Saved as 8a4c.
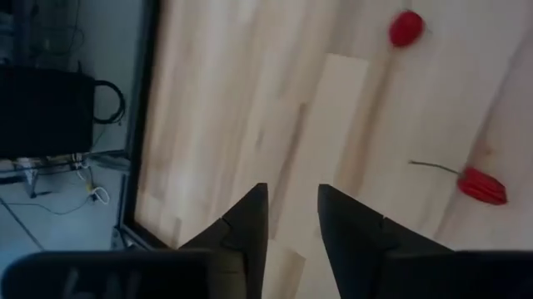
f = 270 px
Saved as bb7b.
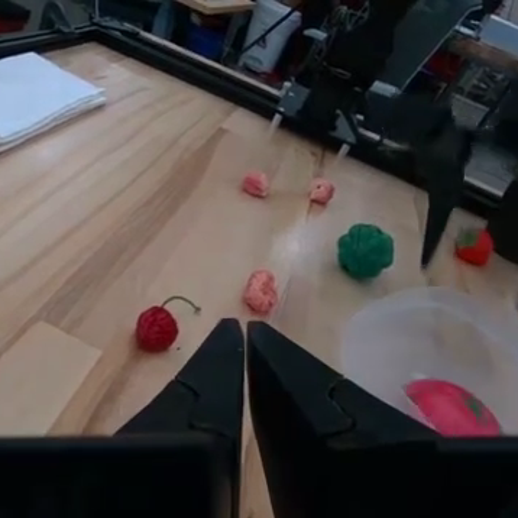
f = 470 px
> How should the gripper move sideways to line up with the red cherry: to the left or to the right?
left
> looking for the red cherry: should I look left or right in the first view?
right
